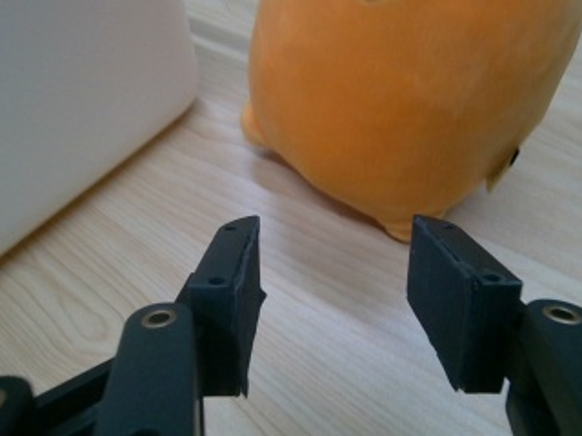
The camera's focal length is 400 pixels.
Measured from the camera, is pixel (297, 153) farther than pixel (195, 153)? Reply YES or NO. NO
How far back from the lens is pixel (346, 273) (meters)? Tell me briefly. Pixel (346, 273) sits 0.177 m from the camera.
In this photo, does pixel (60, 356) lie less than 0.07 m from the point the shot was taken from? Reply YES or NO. NO
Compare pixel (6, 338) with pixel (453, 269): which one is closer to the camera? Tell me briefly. Out of pixel (6, 338) and pixel (453, 269), closest to the camera is pixel (453, 269).
